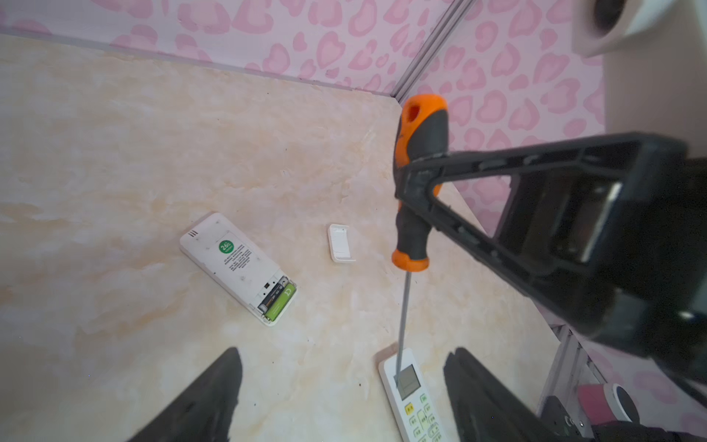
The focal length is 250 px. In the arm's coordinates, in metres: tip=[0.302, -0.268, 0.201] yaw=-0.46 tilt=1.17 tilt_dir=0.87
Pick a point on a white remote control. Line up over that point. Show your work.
White remote control: at (233, 263)
Going straight down, the gripper lands at: (241, 397)
Offset right in the image ≈ -0.037 m
Offset up in the image ≈ 0.110 m
Image right, in the arm's axes = (cos(yaw), sin(yaw)) = (cos(-0.46), sin(-0.46)) = (0.896, -0.444)
Image up, in the arm's axes = (-sin(yaw), cos(yaw)) = (0.444, 0.896)
Move = offset right × image right + offset up × image up = -0.037 × (0.896, -0.444) + 0.110 × (0.444, 0.896) = (0.016, 0.115) m
New position = tip + move = (0.302, -0.268) + (0.016, 0.115) = (0.318, -0.153) m
Length of the move = √(0.016² + 0.115²) = 0.116 m
Lined up before moving (within 0.02 m)? 0.116 ≥ 0.02, so no
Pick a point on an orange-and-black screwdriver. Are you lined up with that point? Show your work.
Orange-and-black screwdriver: at (419, 153)
Going straight down, the gripper lands at: (241, 397)
Offset right in the image ≈ 0.014 m
Offset up in the image ≈ 0.073 m
Image right, in the arm's axes = (cos(yaw), sin(yaw)) = (cos(-0.46), sin(-0.46)) = (0.896, -0.444)
Image up, in the arm's axes = (-sin(yaw), cos(yaw)) = (0.444, 0.896)
Move = offset right × image right + offset up × image up = 0.014 × (0.896, -0.444) + 0.073 × (0.444, 0.896) = (0.045, 0.059) m
New position = tip + move = (0.302, -0.268) + (0.045, 0.059) = (0.347, -0.209) m
Length of the move = √(0.045² + 0.059²) = 0.074 m
Lined up (within 0.02 m)? 0.074 ≥ 0.02, so no
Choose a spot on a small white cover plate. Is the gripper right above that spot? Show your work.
Small white cover plate: at (339, 243)
Going straight down, the gripper lands at: (241, 397)
Offset right in the image ≈ 0.097 m
Offset up in the image ≈ 0.179 m
Image right, in the arm's axes = (cos(yaw), sin(yaw)) = (cos(-0.46), sin(-0.46)) = (0.896, -0.444)
Image up, in the arm's axes = (-sin(yaw), cos(yaw)) = (0.444, 0.896)
Move = offset right × image right + offset up × image up = 0.097 × (0.896, -0.444) + 0.179 × (0.444, 0.896) = (0.166, 0.117) m
New position = tip + move = (0.302, -0.268) + (0.166, 0.117) = (0.468, -0.151) m
Length of the move = √(0.166² + 0.117²) = 0.203 m
Lined up (within 0.02 m)? 0.203 ≥ 0.02, so no
